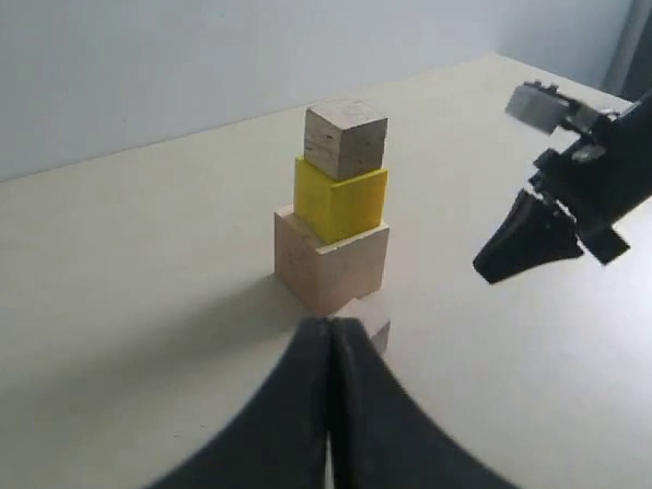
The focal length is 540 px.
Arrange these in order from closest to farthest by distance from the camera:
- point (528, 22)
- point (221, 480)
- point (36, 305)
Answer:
1. point (221, 480)
2. point (36, 305)
3. point (528, 22)

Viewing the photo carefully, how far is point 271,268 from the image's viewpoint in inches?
22.30

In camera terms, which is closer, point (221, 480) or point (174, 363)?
point (221, 480)

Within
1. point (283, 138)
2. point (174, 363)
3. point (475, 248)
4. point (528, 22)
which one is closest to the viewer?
point (174, 363)

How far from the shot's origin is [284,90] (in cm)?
85.3

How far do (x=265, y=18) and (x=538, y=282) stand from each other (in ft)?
1.70

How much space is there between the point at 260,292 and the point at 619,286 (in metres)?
0.37

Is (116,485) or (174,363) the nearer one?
(116,485)

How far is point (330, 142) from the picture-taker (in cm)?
42.9

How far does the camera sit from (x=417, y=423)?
7.8cm

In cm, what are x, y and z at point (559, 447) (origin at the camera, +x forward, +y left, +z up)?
(41.9, -17.6, -15.3)

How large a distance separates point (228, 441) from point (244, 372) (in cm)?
40.1

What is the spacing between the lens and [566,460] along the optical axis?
1.350 feet

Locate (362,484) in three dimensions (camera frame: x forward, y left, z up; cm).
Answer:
(6.3, -0.4, -2.7)

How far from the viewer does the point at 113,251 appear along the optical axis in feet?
1.90

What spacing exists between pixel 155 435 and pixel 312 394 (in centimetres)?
37.0

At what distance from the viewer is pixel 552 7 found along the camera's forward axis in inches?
45.37

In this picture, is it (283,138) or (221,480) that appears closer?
(221,480)

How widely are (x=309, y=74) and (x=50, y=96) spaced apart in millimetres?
386

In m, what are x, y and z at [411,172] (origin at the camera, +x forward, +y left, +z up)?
(0.732, -0.118, 0.099)

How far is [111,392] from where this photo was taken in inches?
17.38

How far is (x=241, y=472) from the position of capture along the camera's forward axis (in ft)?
0.21

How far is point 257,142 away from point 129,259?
11.42 inches
